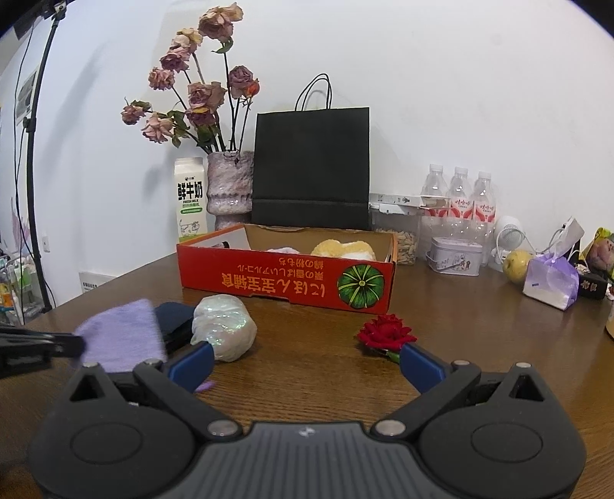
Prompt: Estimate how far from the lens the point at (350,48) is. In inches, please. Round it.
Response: 21 in.

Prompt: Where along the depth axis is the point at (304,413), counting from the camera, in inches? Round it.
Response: Maybe 8 in.

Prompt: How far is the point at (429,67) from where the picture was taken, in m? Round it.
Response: Close to 0.51 m.

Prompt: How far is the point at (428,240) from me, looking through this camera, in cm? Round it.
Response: Somewhere near 61 cm.

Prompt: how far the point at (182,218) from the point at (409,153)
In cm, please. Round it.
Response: Around 55 cm, point to point.

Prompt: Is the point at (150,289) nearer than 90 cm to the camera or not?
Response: Yes.

